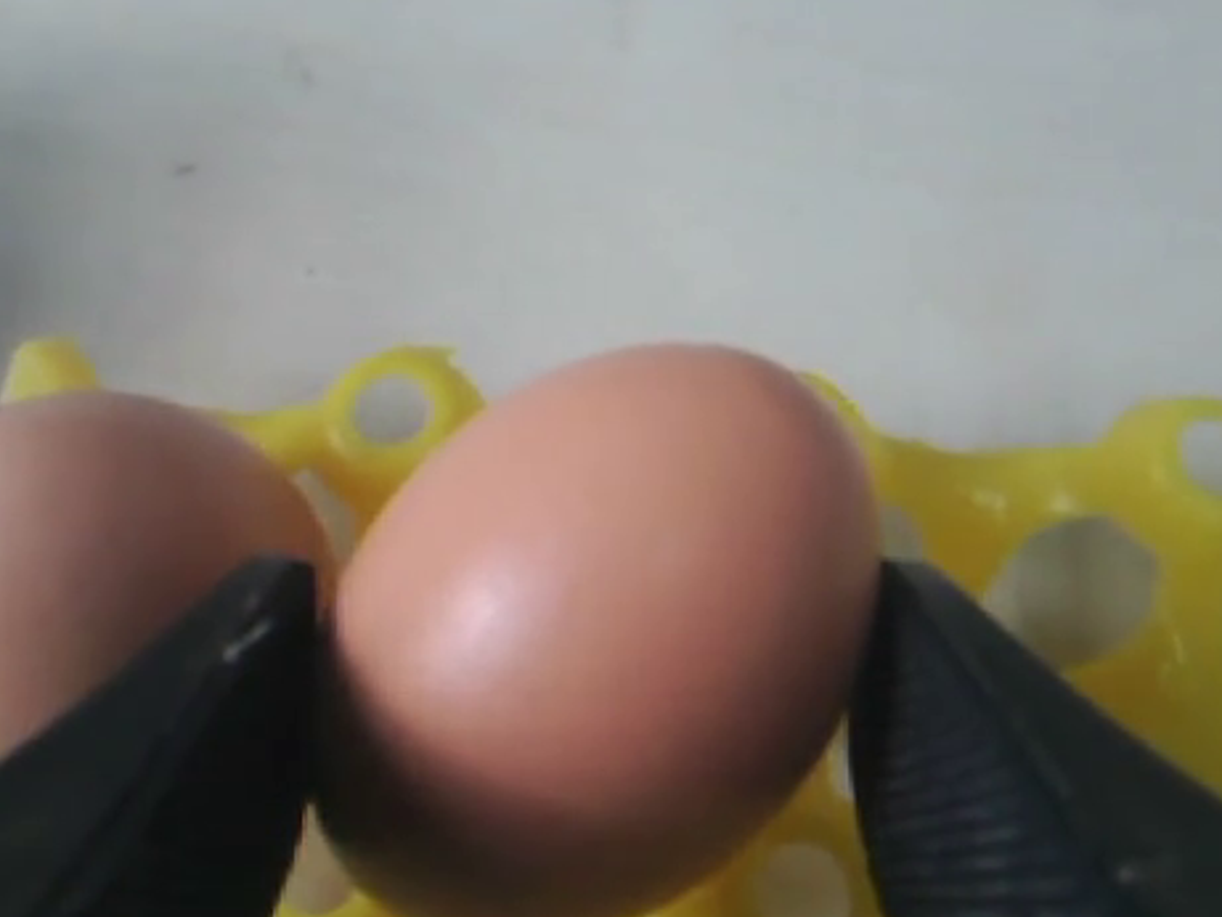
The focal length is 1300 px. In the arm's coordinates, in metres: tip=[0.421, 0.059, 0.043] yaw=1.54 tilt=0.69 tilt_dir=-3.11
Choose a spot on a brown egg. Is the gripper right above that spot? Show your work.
Brown egg: pixel (605, 650)
Spot straight below the gripper: (595, 648)
Error right in the picture ≈ 0.001 m
Error up in the picture ≈ -0.002 m
Picture right, in the arm's axes = (cos(yaw), sin(yaw)) = (cos(1.54), sin(1.54)) = (0.031, 1.000)
Picture up, in the arm's axes = (-sin(yaw), cos(yaw)) = (-1.000, 0.031)
Move = error right × picture right + error up × picture up = 0.001 × (0.031, 1.000) + (-0.002) × (-1.000, 0.031) = (0.002, 0.001) m
New position = tip + move = (0.421, 0.059) + (0.002, 0.001) = (0.423, 0.060) m
Distance to move = √(0.002² + 0.001²) = 0.002 m
Lined up (within 0.02 m)? 0.002 < 0.02, so yes
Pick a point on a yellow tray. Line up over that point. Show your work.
Yellow tray: pixel (1029, 518)
Spot straight below the gripper: (595, 648)
Error right in the picture ≈ 0.055 m
Error up in the picture ≈ 0.022 m
Picture right, in the arm's axes = (cos(yaw), sin(yaw)) = (cos(1.54), sin(1.54)) = (0.031, 1.000)
Picture up, in the arm's axes = (-sin(yaw), cos(yaw)) = (-1.000, 0.031)
Move = error right × picture right + error up × picture up = 0.055 × (0.031, 1.000) + 0.022 × (-1.000, 0.031) = (-0.020, 0.056) m
New position = tip + move = (0.421, 0.059) + (-0.020, 0.056) = (0.401, 0.115) m
Distance to move = √((-0.020)² + 0.056²) = 0.059 m
Lined up to begin with (within 0.02 m)? 0.059 ≥ 0.02, so no
